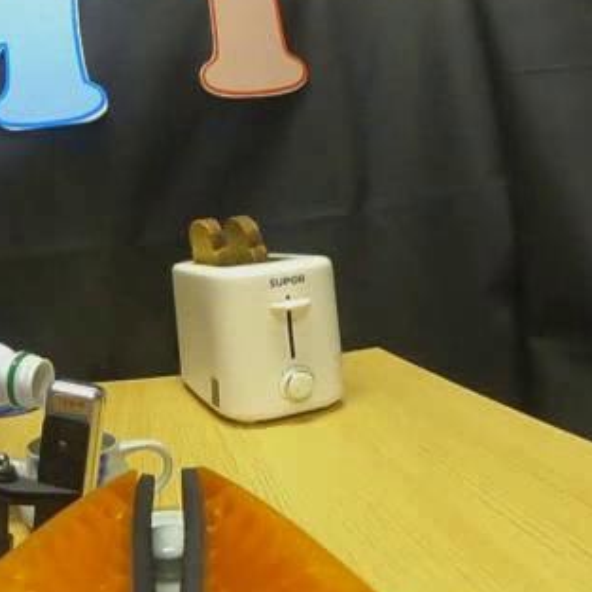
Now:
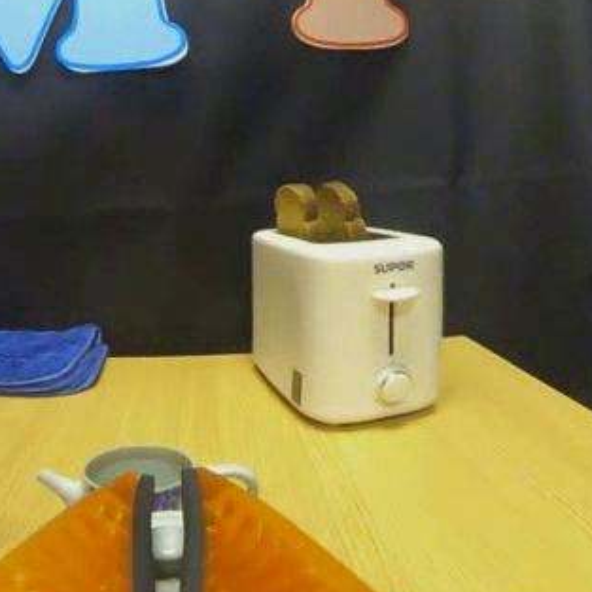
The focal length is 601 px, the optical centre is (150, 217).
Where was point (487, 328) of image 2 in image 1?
[395, 338]
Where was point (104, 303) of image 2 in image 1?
[47, 333]
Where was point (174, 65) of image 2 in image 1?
[97, 120]
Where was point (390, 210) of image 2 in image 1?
[296, 239]
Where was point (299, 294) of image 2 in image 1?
[210, 311]
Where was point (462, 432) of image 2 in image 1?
[370, 424]
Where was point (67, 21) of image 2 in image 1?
[0, 85]
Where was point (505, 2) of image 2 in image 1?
[396, 42]
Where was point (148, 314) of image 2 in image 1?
[88, 342]
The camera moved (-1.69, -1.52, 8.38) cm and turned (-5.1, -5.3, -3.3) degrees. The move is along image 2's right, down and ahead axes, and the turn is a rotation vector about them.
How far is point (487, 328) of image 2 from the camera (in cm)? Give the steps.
In image 1: (395, 338)
Lens distortion: too large to triangulate
Estimated depth ≈ 63.7 cm
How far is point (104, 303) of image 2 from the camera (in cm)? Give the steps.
In image 1: (47, 333)
Lens distortion: too large to triangulate
Estimated depth ≈ 70.7 cm
